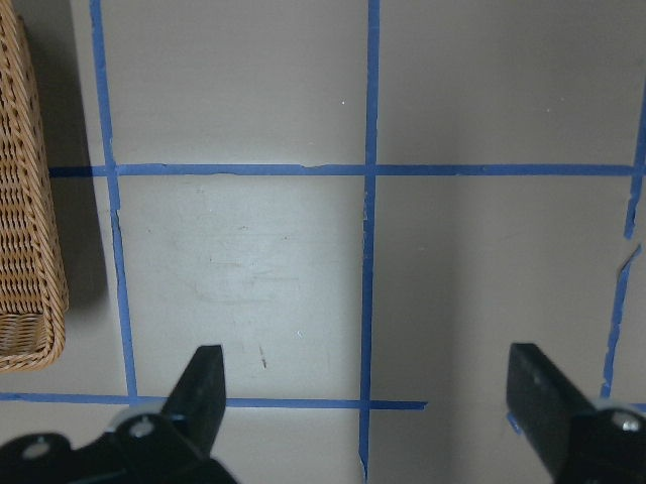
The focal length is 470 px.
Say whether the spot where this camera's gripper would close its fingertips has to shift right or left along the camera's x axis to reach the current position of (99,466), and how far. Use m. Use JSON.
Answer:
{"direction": "left", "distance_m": 0.057}

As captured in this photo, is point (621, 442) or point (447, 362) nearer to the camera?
point (621, 442)

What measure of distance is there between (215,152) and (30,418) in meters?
0.355

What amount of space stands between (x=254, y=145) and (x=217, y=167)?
0.041 meters

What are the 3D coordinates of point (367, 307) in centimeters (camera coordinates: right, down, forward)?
(3.6, 6.5, 46.1)

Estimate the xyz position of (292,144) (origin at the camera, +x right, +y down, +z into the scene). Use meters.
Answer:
(-0.036, -0.087, 0.430)

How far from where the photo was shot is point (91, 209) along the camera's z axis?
45.0 centimetres

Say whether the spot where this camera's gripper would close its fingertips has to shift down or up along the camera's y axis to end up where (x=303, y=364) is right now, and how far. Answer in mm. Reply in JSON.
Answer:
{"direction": "down", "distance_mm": 87}

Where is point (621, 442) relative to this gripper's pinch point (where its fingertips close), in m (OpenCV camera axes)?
(0.045, 0.001, -0.067)

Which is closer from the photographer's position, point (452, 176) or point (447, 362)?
point (452, 176)

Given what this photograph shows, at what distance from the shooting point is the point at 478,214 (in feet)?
1.434

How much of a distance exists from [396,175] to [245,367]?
244mm

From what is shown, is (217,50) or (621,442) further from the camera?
(217,50)

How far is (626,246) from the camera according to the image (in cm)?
43.8

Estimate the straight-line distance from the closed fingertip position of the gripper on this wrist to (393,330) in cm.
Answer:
31.4

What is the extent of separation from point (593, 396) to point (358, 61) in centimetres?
39.9

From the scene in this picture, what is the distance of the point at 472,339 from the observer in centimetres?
46.4

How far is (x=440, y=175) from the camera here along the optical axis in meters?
0.431

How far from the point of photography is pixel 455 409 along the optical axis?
0.482 m

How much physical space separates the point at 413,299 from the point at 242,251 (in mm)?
171

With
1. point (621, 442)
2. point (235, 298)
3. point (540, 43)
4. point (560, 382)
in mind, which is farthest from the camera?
point (235, 298)

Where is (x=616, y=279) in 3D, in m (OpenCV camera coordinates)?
(0.269, 0.037, 0.445)

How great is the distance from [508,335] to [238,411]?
28.5cm

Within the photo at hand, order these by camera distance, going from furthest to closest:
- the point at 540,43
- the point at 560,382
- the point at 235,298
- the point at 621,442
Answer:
1. the point at 235,298
2. the point at 540,43
3. the point at 560,382
4. the point at 621,442

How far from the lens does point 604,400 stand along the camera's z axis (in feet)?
1.551

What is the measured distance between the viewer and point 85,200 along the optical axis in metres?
0.448

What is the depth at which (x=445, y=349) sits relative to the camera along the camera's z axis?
0.468 meters
